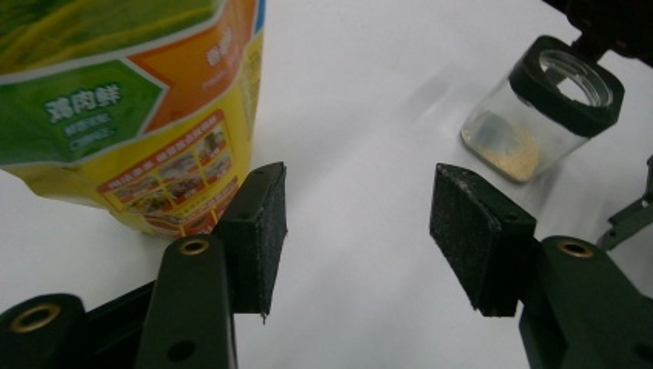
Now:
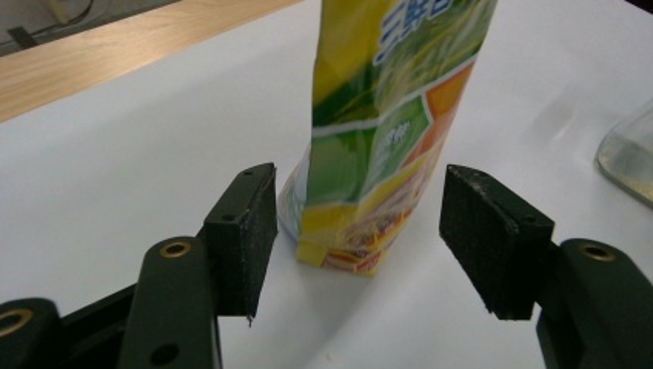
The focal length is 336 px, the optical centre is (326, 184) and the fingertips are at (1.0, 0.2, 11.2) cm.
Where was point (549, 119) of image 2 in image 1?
[423, 95]
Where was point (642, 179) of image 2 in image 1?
[497, 150]
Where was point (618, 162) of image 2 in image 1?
[480, 135]
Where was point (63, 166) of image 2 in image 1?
out of view
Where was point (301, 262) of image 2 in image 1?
[144, 233]
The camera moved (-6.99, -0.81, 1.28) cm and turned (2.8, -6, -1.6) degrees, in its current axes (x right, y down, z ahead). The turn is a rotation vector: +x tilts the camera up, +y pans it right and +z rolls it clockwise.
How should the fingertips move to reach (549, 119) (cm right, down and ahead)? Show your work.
Same point in image 1: (423, 95)
Lens distortion: small
Corrected for the turn = (423, 95) rotated by (-2.8, 6, 1.6) degrees = (463, 113)
Shift in x = 463 - 549 = -86 px
Pixels from centre = 463 - 326 = 137 px
Depth = (focal length * move right - pixels from centre * move ahead) / shift = (336 * (-6.99) - 137 * 1.28) / (-86) = (-2348.64 - 175.36) / (-86) = -2524 / (-86) = 29.3 cm
Right of the camera: about 19.6 cm
Down from the camera: about -5.8 cm
Offset = (right, down, depth) - fingertips = (19.6, -5.8, 29.3) - (1.0, 0.2, 11.2) = (18.6, -6.0, 18.1) cm
Between the fingers? no
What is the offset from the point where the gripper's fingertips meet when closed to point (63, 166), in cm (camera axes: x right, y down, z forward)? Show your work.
Same point in image 1: out of view, so can't triangulate
Estimated depth: about 19.8 cm
Right of the camera: about -15.7 cm
Down from the camera: about -1.1 cm
Offset = (right, down, depth) - fingertips = (-15.7, -1.1, 19.8) - (1.0, 0.2, 11.2) = (-16.7, -1.3, 8.6) cm
Between the fingers? no
